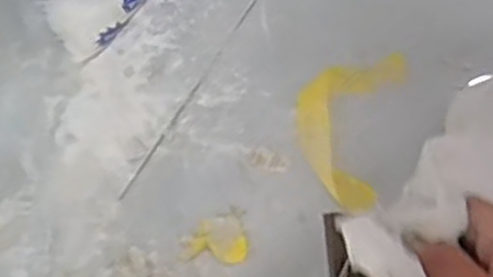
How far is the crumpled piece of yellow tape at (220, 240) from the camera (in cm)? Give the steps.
Endpoints: (184, 243), (250, 244)
Physical size ~ 5.7 cm
Apparent size = sqrt((250 - 184)**2 + (244 - 243)**2) = 66 px
Focal length ~ 780 px
Distance = focal length * physical size / apparent size = 780 * 5.7 / 66 = 67.4 cm
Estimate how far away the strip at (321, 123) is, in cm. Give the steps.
Endpoints: (391, 53), (353, 213)
Physical size ~ 15.0 cm
Apparent size = sqrt((391 - 353)**2 + (213 - 53)**2) = 164 px
Distance = focal length * physical size / apparent size = 780 * 15.0 / 164 = 71.3 cm
